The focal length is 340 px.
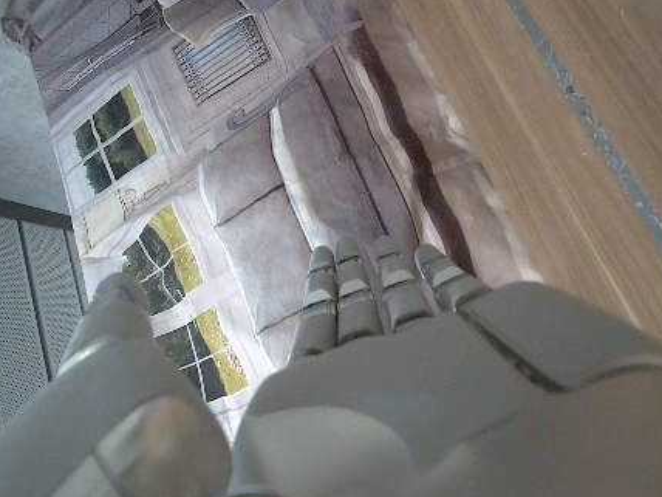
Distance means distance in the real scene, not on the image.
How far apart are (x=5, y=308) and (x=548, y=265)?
1.73 meters

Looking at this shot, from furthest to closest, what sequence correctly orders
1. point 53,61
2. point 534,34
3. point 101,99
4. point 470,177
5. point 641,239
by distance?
1. point 53,61
2. point 101,99
3. point 470,177
4. point 534,34
5. point 641,239

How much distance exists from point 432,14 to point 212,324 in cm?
59.5

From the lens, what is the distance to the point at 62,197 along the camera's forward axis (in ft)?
5.25

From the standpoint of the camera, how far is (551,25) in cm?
30.2

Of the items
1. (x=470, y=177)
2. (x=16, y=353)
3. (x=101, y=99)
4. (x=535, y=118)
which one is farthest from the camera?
(x=16, y=353)

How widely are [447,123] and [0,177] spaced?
5.508 feet

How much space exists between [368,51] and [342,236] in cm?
31.8

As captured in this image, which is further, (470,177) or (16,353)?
(16,353)

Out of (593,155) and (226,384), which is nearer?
(593,155)

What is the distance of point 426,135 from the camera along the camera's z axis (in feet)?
1.98

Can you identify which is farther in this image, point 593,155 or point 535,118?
point 535,118

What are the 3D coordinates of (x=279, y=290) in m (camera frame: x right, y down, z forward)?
(-0.089, 0.066, 0.586)

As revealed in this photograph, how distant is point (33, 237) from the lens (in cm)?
147.7

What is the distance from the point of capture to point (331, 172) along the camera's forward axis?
0.58 m

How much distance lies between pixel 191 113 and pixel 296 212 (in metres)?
0.37

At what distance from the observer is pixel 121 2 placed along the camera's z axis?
0.85 metres

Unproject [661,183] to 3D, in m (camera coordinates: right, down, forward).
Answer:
(0.243, -0.044, 0.259)

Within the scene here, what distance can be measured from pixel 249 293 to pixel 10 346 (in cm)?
122.6

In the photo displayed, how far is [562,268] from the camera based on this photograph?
460 millimetres

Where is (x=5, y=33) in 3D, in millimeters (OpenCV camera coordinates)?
(-885, -536, 928)

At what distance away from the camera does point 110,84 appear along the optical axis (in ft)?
2.68

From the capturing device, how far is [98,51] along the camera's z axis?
2.810 ft
